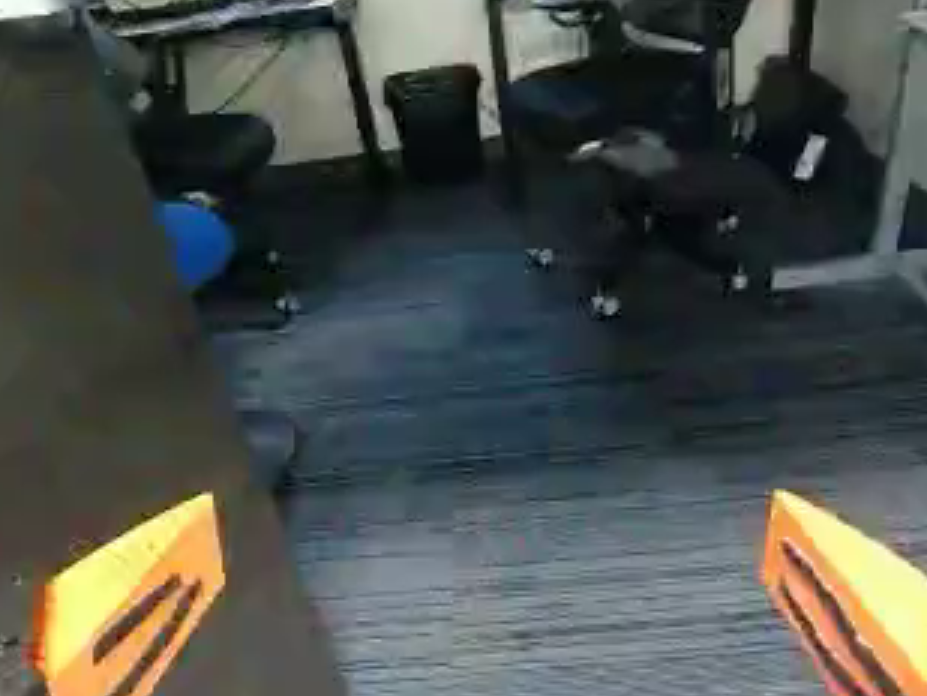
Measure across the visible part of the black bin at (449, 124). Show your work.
Actual size ~ 31.4 cm
Edges: (398, 126), (479, 123)
Size in the image = sqrt((479 - 398)**2 + (126 - 123)**2) = 81 px
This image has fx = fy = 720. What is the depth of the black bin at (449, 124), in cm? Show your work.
Distance from the camera = focal length * actual size / size in the image = 720 * 31.4 / 81 = 279.1 cm
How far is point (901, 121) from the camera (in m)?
1.56
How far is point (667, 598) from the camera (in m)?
1.16
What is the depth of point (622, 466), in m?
1.42
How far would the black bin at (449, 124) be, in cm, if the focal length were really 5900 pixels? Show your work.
Distance from the camera = focal length * actual size / size in the image = 5900 * 31.4 / 81 = 2287.2 cm
